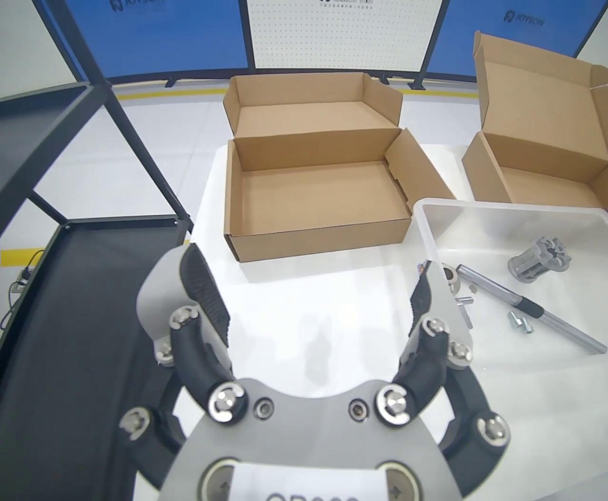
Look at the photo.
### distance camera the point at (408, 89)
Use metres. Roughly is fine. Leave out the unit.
1.85

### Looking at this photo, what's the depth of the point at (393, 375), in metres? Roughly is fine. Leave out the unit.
0.26

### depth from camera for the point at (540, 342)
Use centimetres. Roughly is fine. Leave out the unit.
27

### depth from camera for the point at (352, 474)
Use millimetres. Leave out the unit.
48

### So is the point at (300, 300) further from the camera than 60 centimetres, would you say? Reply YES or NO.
NO

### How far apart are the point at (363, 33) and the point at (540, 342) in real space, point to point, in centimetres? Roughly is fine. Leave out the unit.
207

